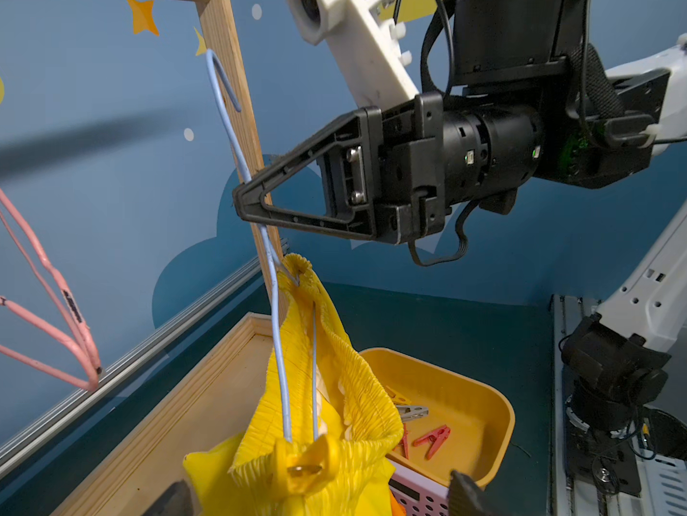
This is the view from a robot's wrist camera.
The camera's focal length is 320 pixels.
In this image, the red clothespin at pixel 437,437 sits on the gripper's right.
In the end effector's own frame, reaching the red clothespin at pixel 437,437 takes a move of 17.2 cm to the right, 28.4 cm down and 26.8 cm forward.
